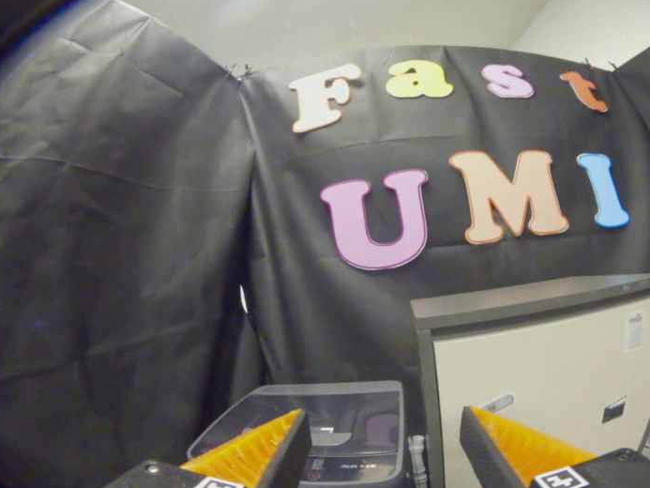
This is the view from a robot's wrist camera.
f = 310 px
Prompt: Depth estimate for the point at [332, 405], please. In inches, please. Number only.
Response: 19.8

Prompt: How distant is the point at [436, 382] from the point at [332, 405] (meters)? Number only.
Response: 0.313

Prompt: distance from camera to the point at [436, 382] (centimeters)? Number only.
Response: 27.3

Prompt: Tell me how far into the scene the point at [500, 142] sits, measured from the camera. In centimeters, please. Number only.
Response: 73.6

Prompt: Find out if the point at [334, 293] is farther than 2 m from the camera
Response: No

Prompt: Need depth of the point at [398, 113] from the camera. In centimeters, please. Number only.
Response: 82.9

